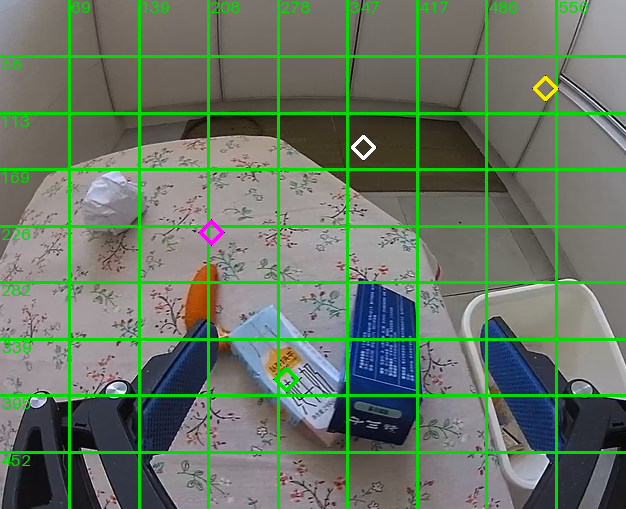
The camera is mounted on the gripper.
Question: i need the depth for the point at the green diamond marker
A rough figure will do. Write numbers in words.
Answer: Nine inches.

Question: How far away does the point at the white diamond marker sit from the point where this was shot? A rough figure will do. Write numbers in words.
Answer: Thirty-six inches.

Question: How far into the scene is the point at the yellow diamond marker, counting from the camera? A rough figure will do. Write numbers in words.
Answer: Twenty-two inches.

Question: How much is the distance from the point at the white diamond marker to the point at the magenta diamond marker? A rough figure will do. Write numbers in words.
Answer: Twenty-seven inches.

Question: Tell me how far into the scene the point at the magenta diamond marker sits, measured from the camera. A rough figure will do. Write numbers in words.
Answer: Fourteen inches.

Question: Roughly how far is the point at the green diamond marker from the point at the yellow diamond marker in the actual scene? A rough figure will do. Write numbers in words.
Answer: Thirty-two inches.

